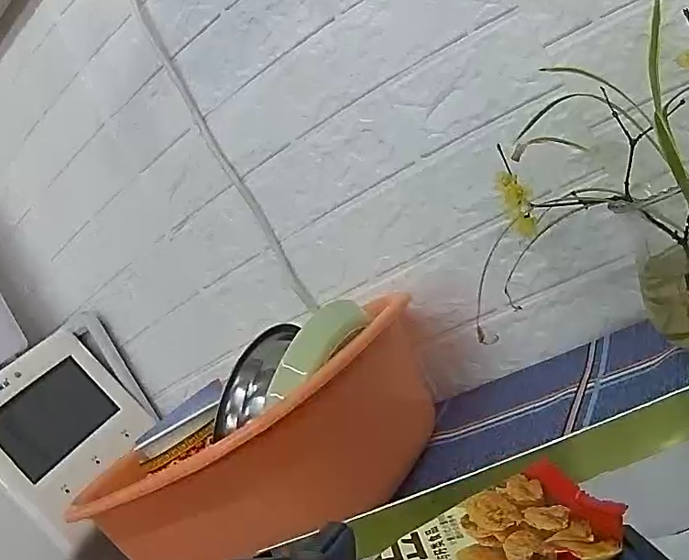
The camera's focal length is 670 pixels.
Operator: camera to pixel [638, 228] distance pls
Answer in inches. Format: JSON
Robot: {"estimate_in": 16.3}
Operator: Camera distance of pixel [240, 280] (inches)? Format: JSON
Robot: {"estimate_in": 27.6}
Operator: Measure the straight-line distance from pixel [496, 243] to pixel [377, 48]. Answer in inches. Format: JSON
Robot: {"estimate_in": 7.7}
